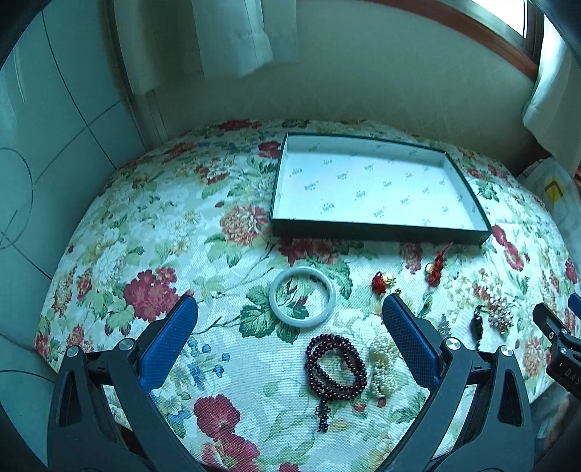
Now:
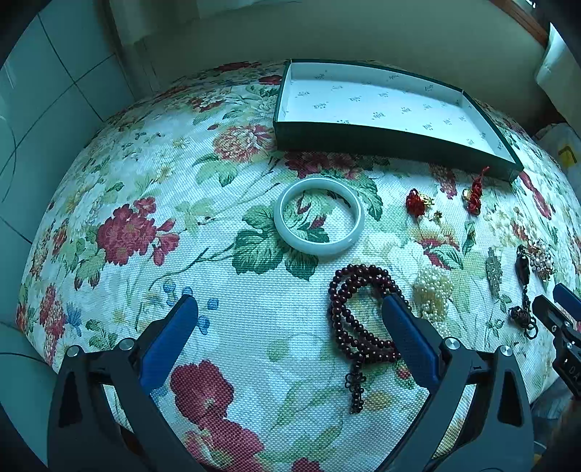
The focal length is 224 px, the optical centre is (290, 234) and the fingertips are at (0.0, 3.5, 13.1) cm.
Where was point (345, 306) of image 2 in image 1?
[317, 362]
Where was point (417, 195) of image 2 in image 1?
[381, 277]
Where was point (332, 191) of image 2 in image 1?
[313, 275]
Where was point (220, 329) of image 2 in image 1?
[231, 374]
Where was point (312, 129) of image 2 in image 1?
[300, 224]
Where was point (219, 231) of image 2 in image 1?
[228, 304]
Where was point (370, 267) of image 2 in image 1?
[337, 336]
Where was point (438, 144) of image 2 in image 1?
[407, 229]
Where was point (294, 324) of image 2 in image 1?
[282, 373]
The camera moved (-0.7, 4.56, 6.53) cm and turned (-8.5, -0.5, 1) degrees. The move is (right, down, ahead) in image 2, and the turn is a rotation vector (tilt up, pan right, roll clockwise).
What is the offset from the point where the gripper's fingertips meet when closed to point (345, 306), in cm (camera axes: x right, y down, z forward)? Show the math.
In image 1: (317, 362)
Lens distortion: significant, but it mostly cancels in the depth
Corrected for the turn = (317, 362) rotated by (8.5, 0.5, -1) degrees = (319, 321)
Shift in x = 319 − 345 = -26 px
Pixels from centre = 319 − 290 = 29 px
Depth = (focal length × move right − pixels from centre × move ahead) ÷ shift = (224 × (-0.7) − 29 × 6.53) ÷ (-26) = (-156.8 − 189.37) ÷ (-26) = -346.17 ÷ (-26) = 13.3 cm
Right of the camera ≈ 3.5 cm
Down from the camera ≈ 4.5 cm
Offset = (right, down, depth) − fingertips = (3.5, 4.5, 13.3) − (0.0, 3.5, 13.1) = (3.5, 1.0, 0.2) cm
Is that point where the fingertips would close? maybe
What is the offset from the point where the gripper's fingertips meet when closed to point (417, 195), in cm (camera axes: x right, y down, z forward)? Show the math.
In image 1: (381, 277)
Lens distortion: too large to triangulate
Depth ≈ 16.8 cm
Right of the camera ≈ 10.9 cm
Down from the camera ≈ -3.3 cm
Offset = (right, down, depth) − fingertips = (10.9, -3.3, 16.8) − (0.0, 3.5, 13.1) = (10.9, -6.8, 3.7) cm
Is that point where the fingertips would close? no
